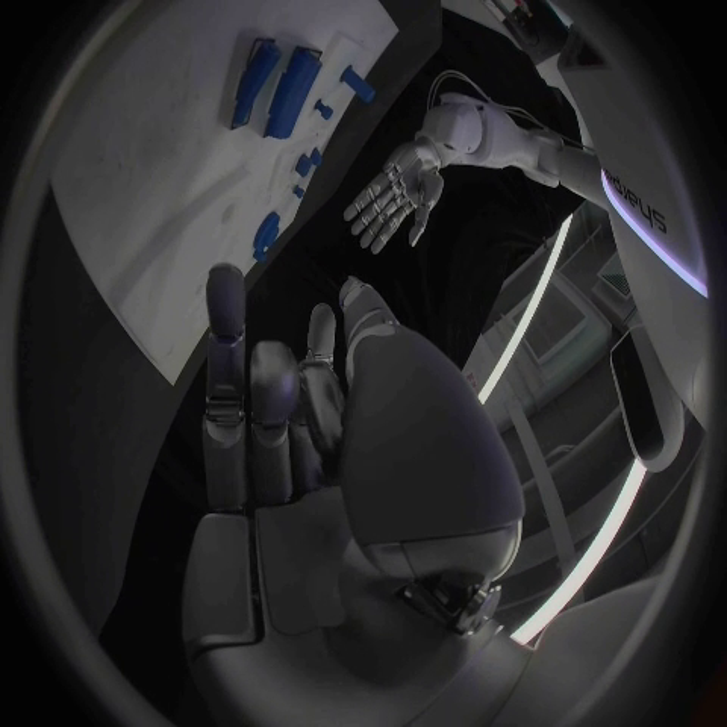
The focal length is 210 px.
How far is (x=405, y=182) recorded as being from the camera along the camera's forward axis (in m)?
0.288

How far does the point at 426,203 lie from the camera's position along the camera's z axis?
270 millimetres

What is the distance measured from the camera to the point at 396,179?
0.284 m

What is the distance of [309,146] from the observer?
0.159 m

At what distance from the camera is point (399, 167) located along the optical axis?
277 mm

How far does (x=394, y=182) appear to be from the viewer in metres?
0.286
